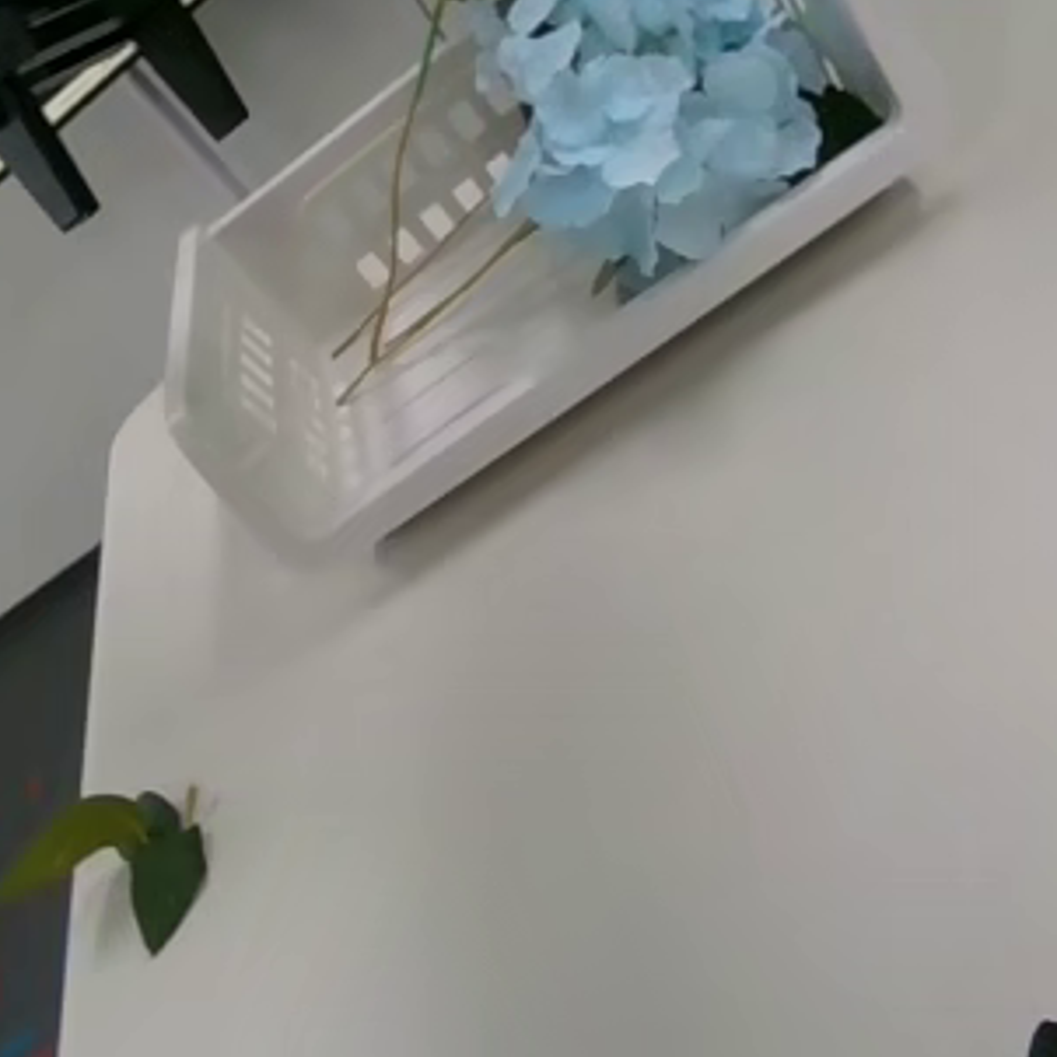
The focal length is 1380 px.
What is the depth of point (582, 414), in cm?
64.7
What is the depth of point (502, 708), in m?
0.534
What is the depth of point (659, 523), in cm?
55.5
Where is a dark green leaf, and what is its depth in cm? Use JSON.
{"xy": [162, 880], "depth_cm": 58.0}
